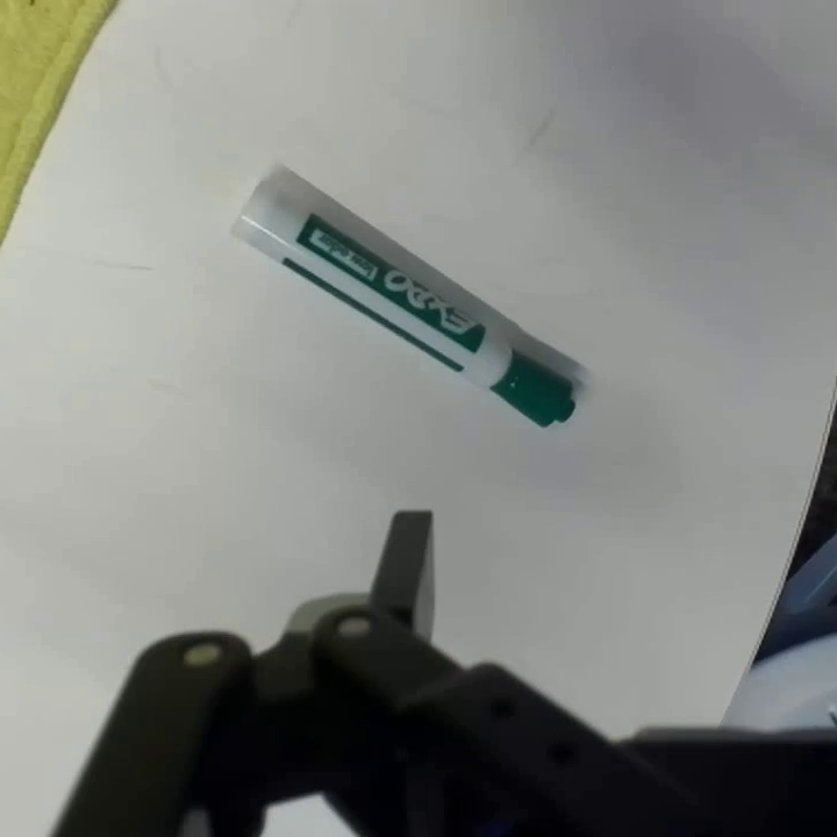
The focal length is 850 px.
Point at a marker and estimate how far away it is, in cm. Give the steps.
Position in the image: (403, 298)
Endpoints: (251, 194), (574, 410)
Size in the image = sqrt((574 - 251)^2 + (410 - 194)^2) = 389 px
True size: about 11.9 cm
Distance = focal length * true size / size in the image = 850 * 11.9 / 389 = 26.0 cm
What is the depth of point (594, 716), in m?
0.356
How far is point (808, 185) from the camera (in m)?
0.270
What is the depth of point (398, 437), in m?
0.293
